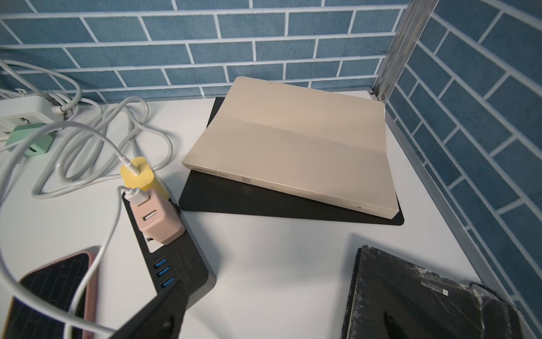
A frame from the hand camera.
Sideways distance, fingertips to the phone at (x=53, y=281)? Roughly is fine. Probably 10 in left.
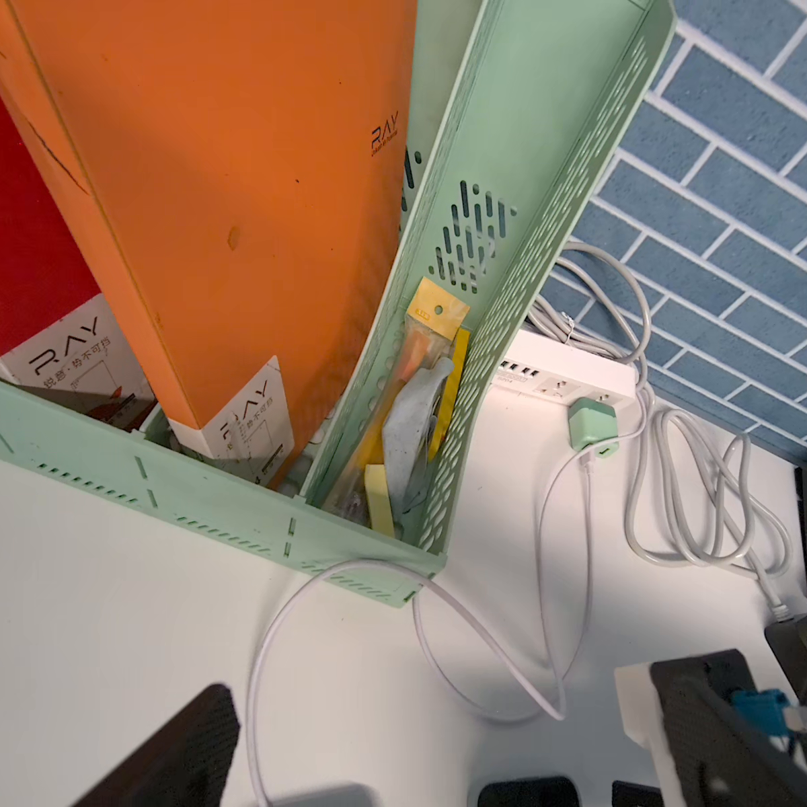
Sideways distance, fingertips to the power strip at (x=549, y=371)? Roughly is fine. Probably 4 in right.
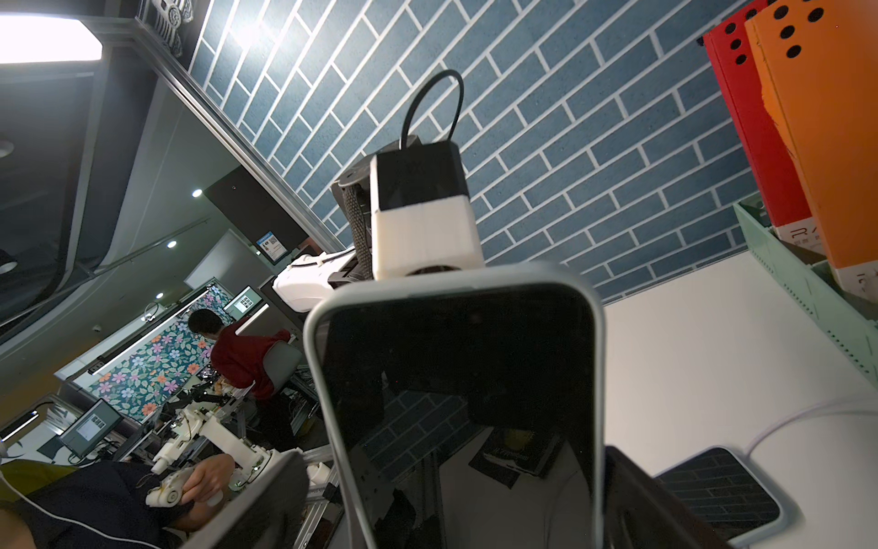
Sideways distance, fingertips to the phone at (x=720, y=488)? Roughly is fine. Probably 11 in right.
